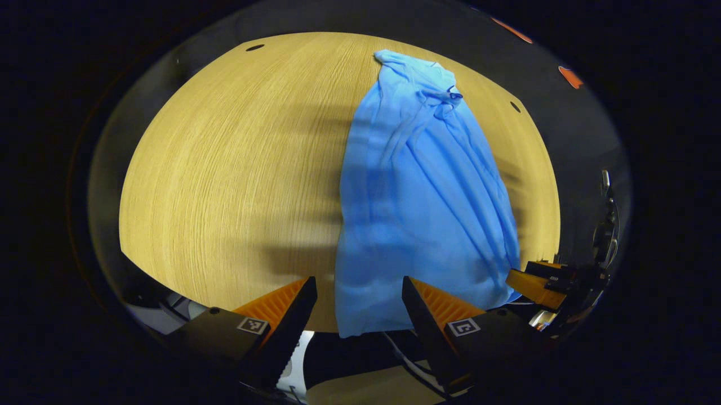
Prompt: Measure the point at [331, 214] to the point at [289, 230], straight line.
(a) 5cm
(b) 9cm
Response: (a)

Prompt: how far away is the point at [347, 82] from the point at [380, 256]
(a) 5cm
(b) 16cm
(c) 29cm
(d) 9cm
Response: (c)

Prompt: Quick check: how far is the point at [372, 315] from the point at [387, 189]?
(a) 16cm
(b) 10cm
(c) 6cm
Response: (a)

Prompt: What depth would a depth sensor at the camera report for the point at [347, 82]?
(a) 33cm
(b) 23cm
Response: (b)

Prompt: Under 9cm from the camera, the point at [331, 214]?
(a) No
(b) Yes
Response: (a)

